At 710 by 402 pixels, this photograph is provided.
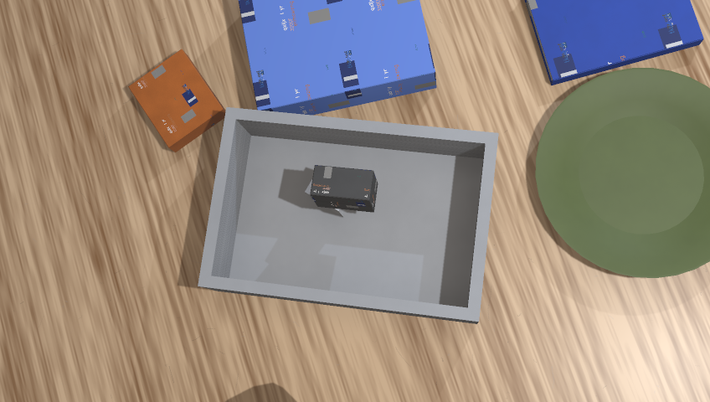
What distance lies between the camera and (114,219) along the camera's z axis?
99.9 cm

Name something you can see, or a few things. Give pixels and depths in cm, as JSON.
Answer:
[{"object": "plate", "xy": [630, 172], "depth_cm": 93.4}]

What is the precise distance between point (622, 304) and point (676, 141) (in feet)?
0.633

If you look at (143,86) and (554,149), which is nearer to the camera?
(554,149)

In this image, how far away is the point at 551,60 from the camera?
951mm

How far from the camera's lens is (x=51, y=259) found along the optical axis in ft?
3.279

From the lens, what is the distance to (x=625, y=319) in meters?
0.911

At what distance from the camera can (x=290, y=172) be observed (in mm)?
981

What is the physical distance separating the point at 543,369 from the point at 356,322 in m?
0.212

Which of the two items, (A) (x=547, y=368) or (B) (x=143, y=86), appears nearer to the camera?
(A) (x=547, y=368)

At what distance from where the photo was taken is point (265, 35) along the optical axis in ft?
3.137

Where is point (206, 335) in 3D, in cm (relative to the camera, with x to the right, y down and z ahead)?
(-17.1, 15.5, 96.1)

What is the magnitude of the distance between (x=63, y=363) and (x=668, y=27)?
795 mm

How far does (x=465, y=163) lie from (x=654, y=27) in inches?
10.30

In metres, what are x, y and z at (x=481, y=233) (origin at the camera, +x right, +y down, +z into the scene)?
(0.132, 0.034, 0.870)

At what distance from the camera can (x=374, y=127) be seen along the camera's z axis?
2.965 ft

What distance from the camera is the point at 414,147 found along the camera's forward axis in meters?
0.948
